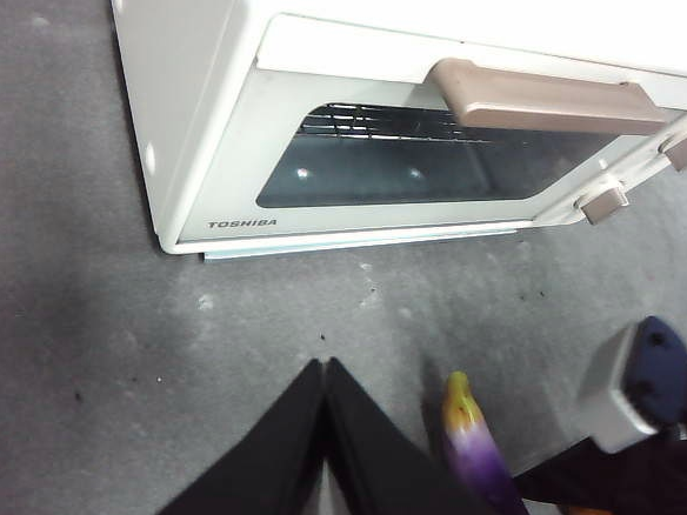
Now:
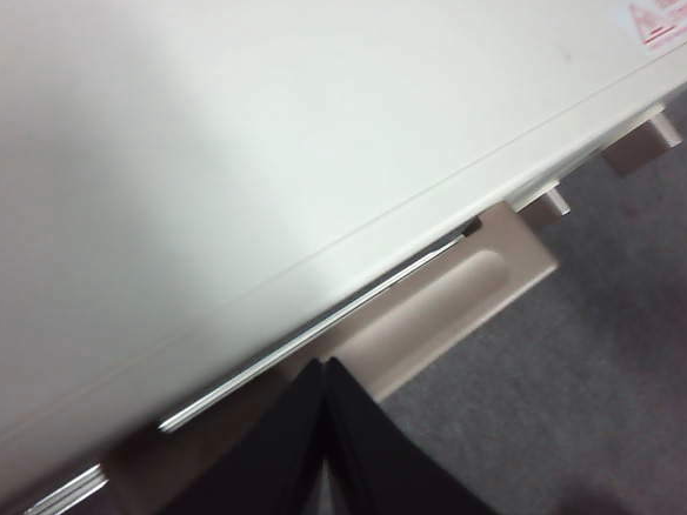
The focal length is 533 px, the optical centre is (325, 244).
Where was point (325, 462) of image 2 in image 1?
on the gripper
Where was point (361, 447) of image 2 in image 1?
on the gripper
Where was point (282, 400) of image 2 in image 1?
on the gripper
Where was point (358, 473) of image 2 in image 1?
on the gripper
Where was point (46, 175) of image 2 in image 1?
out of view
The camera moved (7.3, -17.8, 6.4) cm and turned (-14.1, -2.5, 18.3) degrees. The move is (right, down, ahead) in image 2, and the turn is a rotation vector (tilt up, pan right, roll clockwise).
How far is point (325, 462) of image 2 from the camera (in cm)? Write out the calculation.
Same point in image 1: it moves with the camera, so can't triangulate
Depth ≈ 11.1 cm
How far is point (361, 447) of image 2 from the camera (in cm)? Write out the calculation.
Same point in image 1: it moves with the camera, so can't triangulate
Depth ≈ 8.1 cm
